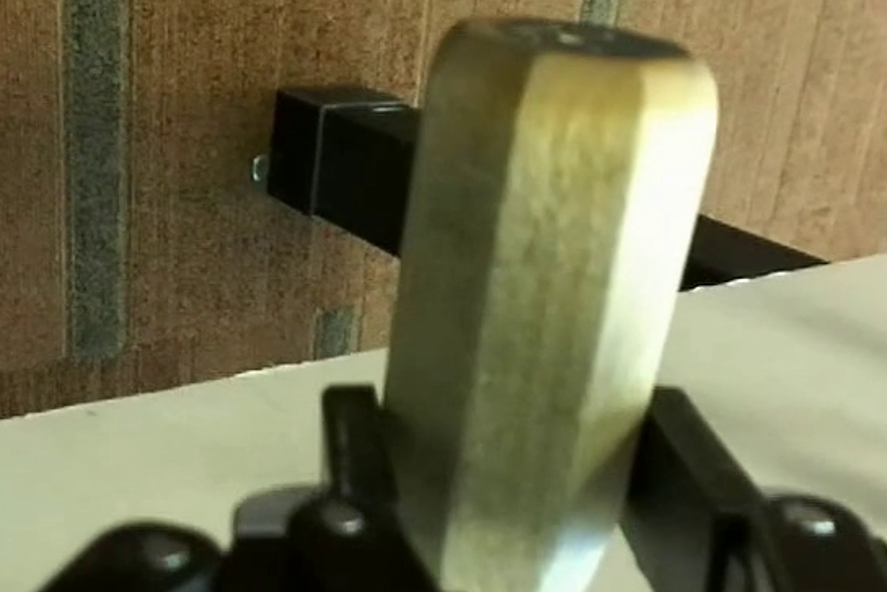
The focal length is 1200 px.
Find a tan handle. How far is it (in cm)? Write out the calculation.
Pixel: (566, 136)
Edges: (394, 317), (653, 377)
Apparent size = √((653 - 394)² + (377 - 317)²) = 266 px
True size ≈ 3.3 cm
Depth = focal length × true size / apparent size = 1200 × 3.3 / 266 = 14.9 cm
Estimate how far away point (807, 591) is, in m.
0.109
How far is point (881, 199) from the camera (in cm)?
183.4
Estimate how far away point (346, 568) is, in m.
0.117
